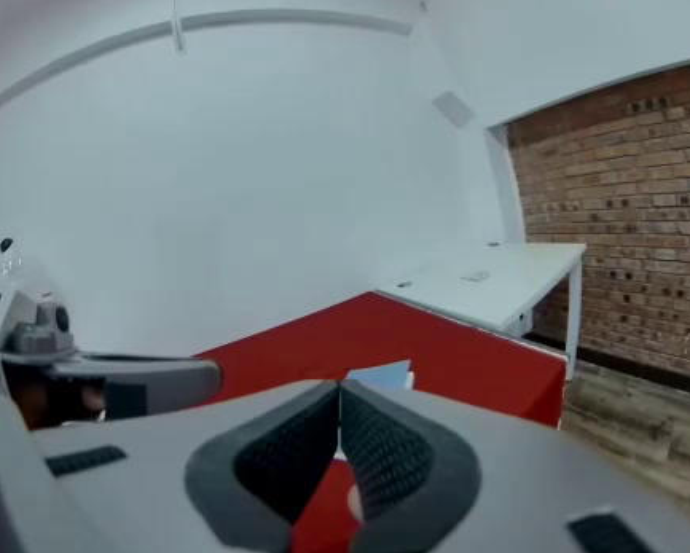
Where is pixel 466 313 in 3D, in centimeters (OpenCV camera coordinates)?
(35.3, 10.9, 66.5)

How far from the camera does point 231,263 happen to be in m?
0.86

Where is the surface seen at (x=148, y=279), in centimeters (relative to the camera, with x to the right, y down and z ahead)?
(-72.7, 2.1, 74.2)

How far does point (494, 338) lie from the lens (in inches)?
20.30

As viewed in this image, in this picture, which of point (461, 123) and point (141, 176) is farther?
point (461, 123)

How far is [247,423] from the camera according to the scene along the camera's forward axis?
66mm

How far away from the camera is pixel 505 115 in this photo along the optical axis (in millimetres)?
1000

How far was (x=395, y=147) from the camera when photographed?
42.74 inches

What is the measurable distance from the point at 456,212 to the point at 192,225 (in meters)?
1.31

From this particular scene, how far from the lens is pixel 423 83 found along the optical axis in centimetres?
112.8

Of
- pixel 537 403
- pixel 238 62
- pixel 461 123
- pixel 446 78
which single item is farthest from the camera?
pixel 461 123

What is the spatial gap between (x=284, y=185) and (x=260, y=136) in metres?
0.23

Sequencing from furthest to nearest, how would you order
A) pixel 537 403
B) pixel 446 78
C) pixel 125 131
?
1. pixel 446 78
2. pixel 125 131
3. pixel 537 403

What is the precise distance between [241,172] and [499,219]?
134.0cm

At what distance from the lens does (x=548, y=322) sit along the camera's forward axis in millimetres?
1323

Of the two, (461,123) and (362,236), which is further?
(461,123)

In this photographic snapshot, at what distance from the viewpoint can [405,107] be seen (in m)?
1.09

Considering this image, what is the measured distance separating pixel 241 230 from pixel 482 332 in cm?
85.8

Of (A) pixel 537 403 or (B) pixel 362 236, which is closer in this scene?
(A) pixel 537 403

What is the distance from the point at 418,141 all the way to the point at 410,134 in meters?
0.06

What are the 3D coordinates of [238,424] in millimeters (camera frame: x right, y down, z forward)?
(-32, 46, 65)

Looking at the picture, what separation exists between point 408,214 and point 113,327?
1376 mm

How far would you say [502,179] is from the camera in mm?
1197
